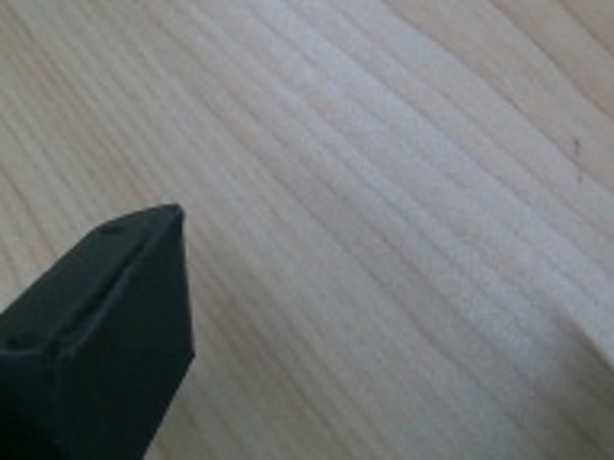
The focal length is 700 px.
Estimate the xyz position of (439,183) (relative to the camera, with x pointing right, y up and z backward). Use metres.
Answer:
(0.025, 0.009, -0.126)

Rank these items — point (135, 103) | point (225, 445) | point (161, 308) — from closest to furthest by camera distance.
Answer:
point (161, 308) < point (225, 445) < point (135, 103)

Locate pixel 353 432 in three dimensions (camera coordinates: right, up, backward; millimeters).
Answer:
(8, -31, -110)

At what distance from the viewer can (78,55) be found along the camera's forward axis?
0.14 meters

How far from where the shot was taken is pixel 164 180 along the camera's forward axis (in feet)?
0.41

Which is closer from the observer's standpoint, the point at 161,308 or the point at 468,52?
the point at 161,308

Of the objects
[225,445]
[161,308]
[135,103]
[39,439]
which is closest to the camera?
[39,439]

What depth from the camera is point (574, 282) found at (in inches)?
4.70

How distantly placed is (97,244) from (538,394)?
73mm

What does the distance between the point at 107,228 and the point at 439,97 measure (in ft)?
0.24

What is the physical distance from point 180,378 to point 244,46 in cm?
6.5

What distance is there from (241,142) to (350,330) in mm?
40

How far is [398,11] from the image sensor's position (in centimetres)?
14.1

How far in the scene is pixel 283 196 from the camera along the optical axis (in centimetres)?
12.5

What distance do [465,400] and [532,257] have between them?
29mm

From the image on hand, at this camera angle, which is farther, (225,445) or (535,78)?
(535,78)

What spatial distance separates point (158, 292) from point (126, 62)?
0.215 feet

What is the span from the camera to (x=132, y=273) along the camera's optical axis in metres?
0.08

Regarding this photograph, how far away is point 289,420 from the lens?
11.0 centimetres

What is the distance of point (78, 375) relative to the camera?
6.7 centimetres

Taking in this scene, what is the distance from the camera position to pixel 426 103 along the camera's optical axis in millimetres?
133

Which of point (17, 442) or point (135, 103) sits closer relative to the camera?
point (17, 442)

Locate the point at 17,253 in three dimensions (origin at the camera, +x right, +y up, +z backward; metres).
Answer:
(-0.047, -0.004, -0.120)
